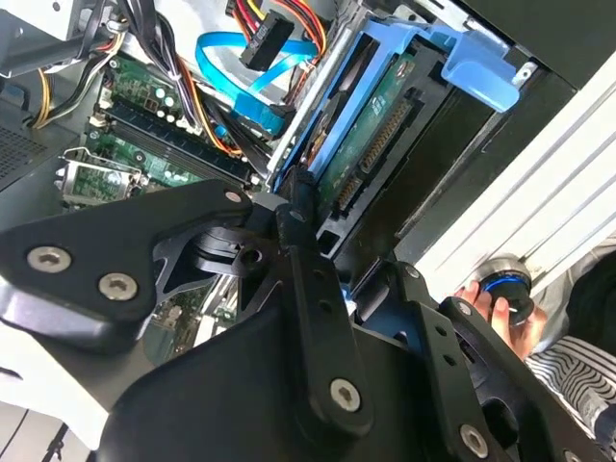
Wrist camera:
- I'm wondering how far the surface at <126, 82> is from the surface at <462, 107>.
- About 31.0 centimeters
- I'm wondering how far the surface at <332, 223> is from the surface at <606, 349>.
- About 78.4 centimeters
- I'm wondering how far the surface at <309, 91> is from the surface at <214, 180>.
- About 11.5 centimeters
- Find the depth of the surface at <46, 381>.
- About 6.3 centimeters
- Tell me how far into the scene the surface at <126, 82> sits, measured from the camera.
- About 32.7 centimeters
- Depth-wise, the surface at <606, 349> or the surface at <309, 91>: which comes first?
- The surface at <309, 91>
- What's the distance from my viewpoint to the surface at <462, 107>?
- About 10.8 centimeters
